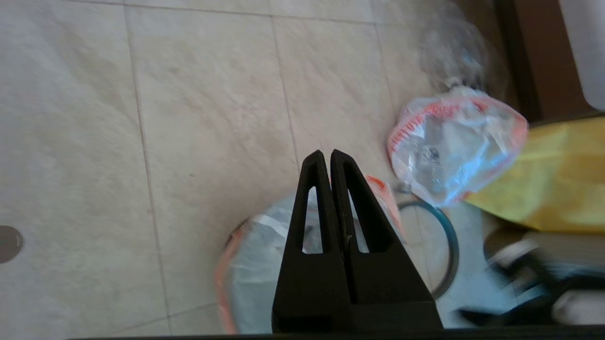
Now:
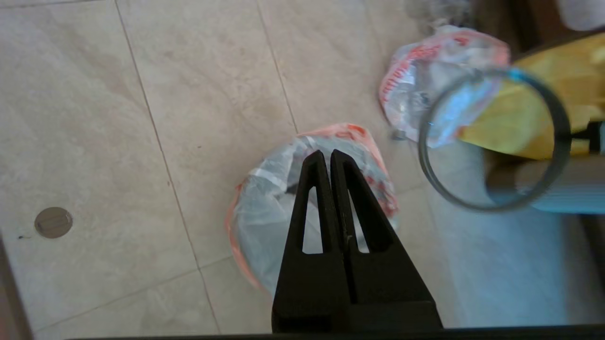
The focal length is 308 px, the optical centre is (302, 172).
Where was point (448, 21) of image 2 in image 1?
[461, 81]
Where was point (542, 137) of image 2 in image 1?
[549, 208]
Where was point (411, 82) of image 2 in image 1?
[421, 135]
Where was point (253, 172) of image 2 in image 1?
[258, 218]
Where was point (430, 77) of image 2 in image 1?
[442, 135]
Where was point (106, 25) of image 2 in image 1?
[110, 30]
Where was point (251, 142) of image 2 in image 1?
[248, 177]
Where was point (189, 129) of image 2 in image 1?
[183, 153]
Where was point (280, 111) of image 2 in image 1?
[284, 147]
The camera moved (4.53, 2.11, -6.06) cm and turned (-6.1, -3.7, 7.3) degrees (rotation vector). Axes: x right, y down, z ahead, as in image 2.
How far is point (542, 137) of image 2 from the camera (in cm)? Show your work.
Match in image 1: (549, 208)
Lens distortion: small
Corrected for the turn = (549, 208) rotated by (6.1, 3.7, -7.3) degrees = (584, 142)
Shift in x = 584 − 542 = 42 px
Pixels from centre = 584 − 302 = 282 px
Depth = (focal length × move right − pixels from centre × move ahead) ÷ shift = (308 × 4.53 − 282 × (-6.06)) ÷ 42 = (1395.24 − (-1708.92)) ÷ 42 = 3104.16 ÷ 42 = 73.9 cm
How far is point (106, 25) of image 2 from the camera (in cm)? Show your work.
Match in image 1: (110, 30)
Lens distortion: small
Corrected for the turn = (110, 30) rotated by (6.1, 3.7, -7.3) degrees = (109, 20)
Shift in y = 20 − 25 = -5 px, too small to triangulate
Estimated depth ≈ 64.9 cm
